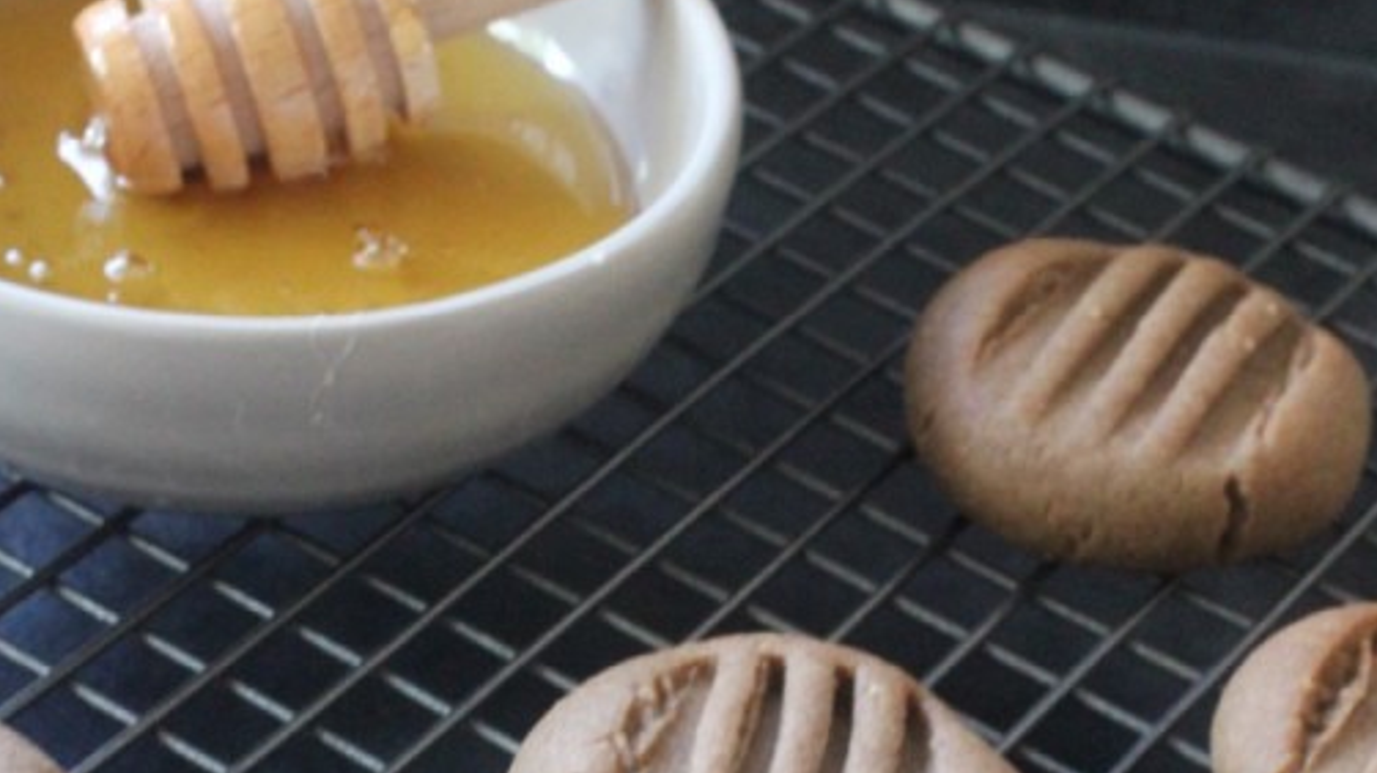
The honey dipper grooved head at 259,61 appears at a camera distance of 17.0 in.
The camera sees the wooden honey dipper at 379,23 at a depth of 17.2 in.
